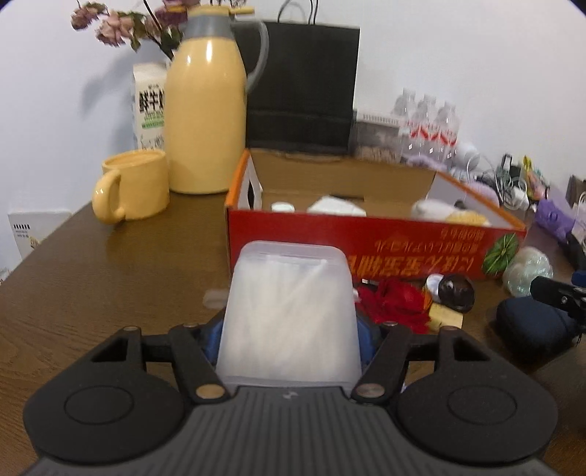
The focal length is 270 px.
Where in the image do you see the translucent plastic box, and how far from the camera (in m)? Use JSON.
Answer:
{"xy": [289, 314], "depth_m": 0.105}

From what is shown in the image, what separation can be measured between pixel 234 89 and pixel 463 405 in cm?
43.5

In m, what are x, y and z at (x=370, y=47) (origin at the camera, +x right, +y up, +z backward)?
(0.190, 0.478, -0.517)

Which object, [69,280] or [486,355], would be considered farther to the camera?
[69,280]

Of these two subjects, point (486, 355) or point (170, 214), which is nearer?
point (486, 355)

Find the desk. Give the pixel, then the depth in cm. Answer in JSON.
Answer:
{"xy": [109, 278], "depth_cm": 22.1}

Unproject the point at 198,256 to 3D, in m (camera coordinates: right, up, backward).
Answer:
(-0.094, -0.012, -0.267)

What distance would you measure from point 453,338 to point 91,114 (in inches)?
34.22

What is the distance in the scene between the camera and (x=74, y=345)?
14.8cm

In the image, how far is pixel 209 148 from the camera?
0.38 meters

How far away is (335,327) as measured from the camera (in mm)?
104

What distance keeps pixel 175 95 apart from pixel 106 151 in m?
0.44

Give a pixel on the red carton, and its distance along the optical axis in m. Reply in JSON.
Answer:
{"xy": [366, 245], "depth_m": 0.218}

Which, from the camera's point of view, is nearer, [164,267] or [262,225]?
[262,225]

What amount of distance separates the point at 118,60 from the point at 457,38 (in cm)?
91.1

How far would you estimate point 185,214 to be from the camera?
34.9 cm

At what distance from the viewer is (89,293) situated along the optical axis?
199 mm

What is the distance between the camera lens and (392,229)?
0.21 metres

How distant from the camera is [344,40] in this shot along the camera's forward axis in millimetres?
419

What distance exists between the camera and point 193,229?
31.4 cm
